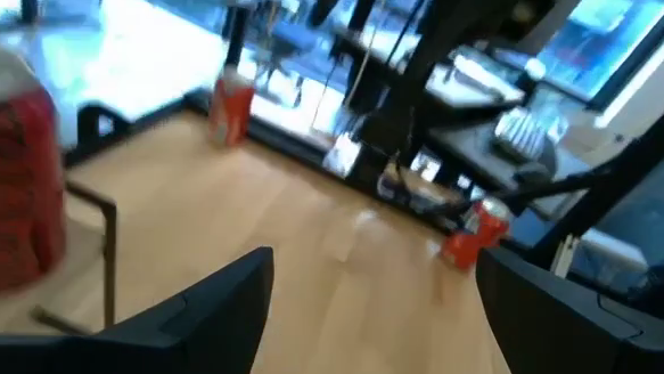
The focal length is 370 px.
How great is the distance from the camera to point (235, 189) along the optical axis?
577 mm

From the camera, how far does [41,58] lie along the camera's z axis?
87.08 inches

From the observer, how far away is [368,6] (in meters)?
1.084

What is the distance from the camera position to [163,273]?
418 mm

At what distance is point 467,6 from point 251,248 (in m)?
0.382

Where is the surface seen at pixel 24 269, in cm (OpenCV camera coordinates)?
(-16.5, 4.4, 19.8)

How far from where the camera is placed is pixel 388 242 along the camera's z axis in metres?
0.615

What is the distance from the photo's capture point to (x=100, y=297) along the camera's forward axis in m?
0.372

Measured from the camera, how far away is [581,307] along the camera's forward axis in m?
0.066

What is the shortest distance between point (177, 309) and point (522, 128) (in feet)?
4.076

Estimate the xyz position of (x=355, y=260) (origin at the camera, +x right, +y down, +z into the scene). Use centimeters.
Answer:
(3.6, 11.1, 55.0)

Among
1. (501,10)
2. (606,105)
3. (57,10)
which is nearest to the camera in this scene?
(501,10)

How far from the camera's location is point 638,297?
2.278ft

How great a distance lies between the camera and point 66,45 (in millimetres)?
2427

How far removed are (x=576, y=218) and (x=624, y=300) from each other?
0.257m

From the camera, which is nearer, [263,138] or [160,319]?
[160,319]

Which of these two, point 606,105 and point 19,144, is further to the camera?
point 606,105

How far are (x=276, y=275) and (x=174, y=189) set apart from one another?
0.195 meters

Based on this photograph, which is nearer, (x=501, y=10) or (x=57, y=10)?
(x=501, y=10)

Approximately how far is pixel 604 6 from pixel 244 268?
3.845 meters

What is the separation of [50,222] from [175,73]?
9.092 feet

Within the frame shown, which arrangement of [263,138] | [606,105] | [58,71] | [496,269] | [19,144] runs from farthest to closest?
[606,105]
[58,71]
[263,138]
[19,144]
[496,269]

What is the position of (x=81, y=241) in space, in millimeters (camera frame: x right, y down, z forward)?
(-169, 37, 249)
